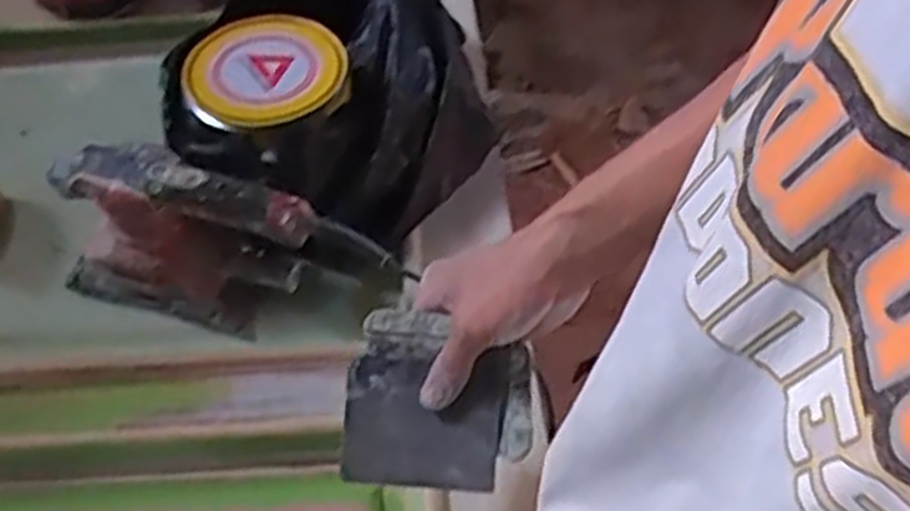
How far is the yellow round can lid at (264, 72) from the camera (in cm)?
84.5
